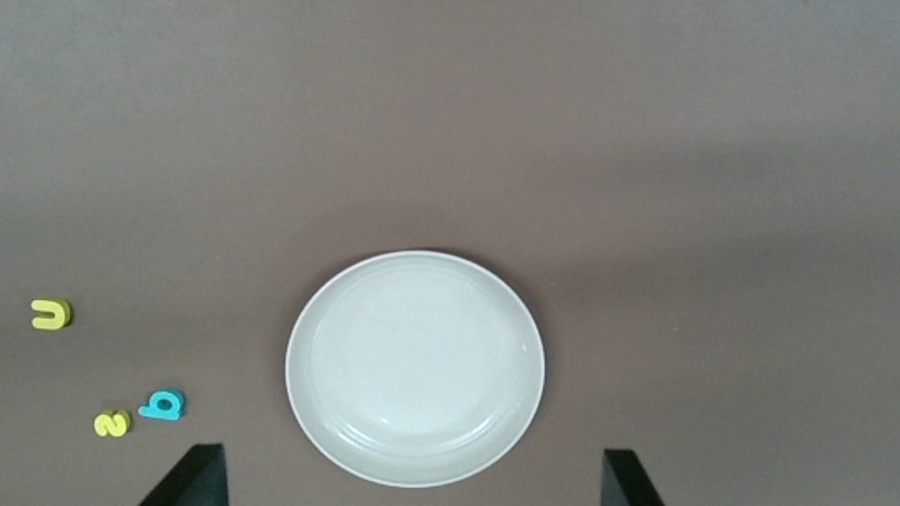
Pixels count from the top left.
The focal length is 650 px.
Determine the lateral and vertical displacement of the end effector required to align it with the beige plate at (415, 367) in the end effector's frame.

You'd move 0.9 inches to the left and 3.6 inches down.

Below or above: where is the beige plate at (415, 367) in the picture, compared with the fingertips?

The beige plate at (415, 367) appears above the fingertips in the picture.

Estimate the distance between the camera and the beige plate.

I'd say 20.3 inches.

